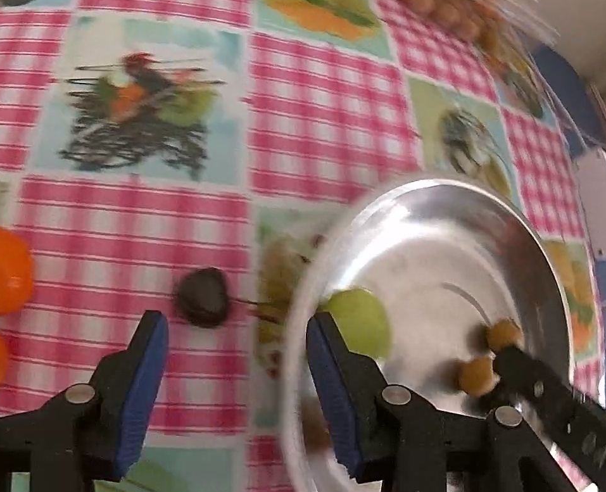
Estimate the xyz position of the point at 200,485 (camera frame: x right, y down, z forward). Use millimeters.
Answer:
(-43, 115, 155)

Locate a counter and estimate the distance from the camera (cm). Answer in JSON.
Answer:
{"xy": [132, 228], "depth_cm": 17.5}

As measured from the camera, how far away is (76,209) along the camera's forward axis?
16.6cm

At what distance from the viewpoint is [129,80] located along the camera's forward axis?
7.64 inches

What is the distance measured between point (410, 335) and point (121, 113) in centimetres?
20.8

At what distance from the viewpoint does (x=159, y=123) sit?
0.195 metres

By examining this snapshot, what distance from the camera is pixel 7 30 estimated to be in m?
0.168

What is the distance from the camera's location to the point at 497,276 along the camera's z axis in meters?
0.258

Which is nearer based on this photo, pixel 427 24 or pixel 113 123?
pixel 113 123

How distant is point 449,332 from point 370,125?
144mm

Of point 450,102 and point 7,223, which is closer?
point 7,223

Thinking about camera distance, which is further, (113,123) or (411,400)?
(113,123)

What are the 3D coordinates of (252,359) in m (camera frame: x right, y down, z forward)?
(-0.023, 0.055, 0.183)

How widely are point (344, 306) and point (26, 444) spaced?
0.138 meters

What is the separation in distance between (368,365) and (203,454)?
0.112 meters

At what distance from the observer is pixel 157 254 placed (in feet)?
0.582

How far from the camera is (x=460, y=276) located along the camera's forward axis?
246mm

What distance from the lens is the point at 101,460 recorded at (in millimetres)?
59
